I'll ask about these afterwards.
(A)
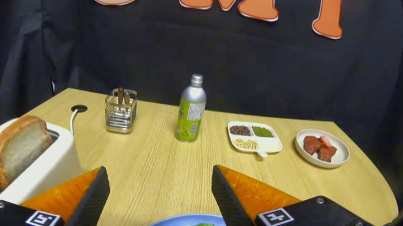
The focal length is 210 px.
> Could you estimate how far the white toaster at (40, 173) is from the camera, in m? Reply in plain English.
Looks like 0.15 m.
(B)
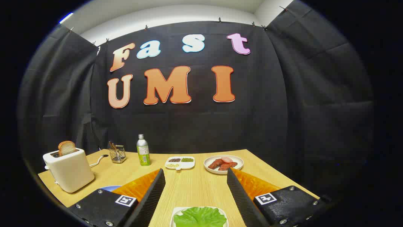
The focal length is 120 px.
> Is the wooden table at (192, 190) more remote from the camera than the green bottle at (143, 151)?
No
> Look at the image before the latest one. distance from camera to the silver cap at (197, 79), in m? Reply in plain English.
Roughly 0.49 m from the viewpoint.
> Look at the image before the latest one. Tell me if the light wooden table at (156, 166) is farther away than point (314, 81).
No
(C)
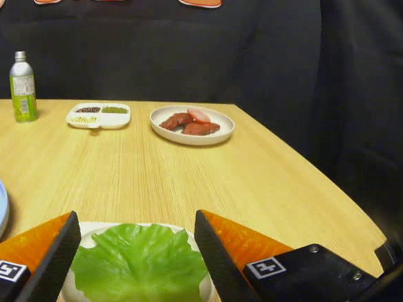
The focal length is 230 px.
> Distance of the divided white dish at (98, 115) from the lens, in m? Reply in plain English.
I'd estimate 0.51 m.
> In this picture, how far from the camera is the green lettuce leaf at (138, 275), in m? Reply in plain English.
Depth: 0.17 m.
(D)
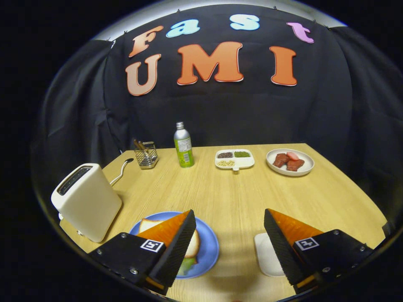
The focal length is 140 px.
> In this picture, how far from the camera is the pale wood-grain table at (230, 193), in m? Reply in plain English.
I'd estimate 0.39 m.
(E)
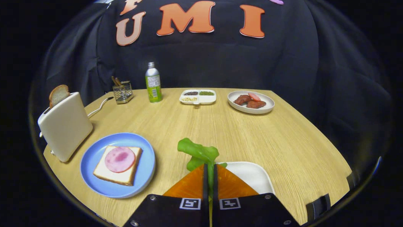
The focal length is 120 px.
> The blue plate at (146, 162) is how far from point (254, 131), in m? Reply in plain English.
Straight line: 0.30 m.
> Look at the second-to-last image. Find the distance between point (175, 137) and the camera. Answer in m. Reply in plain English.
I'd say 0.52 m.
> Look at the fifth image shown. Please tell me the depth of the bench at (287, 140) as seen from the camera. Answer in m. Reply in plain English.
That's 0.29 m.
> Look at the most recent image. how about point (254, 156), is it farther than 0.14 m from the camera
Yes
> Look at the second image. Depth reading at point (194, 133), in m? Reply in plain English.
About 0.85 m from the camera.
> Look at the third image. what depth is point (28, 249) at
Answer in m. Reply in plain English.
It's roughly 0.08 m from the lens.
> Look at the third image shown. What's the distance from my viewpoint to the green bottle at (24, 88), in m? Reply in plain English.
Around 0.40 m.
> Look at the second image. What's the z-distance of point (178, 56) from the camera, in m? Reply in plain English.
Somewhere near 0.85 m.
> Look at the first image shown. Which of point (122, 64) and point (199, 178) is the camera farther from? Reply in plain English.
It's point (122, 64).
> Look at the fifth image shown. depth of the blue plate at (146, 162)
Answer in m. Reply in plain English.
0.23 m.
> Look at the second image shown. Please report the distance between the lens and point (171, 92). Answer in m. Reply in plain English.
About 0.85 m from the camera.
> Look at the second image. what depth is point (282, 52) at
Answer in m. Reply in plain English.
0.72 m from the camera.
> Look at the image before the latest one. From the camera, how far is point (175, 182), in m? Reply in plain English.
About 0.48 m.
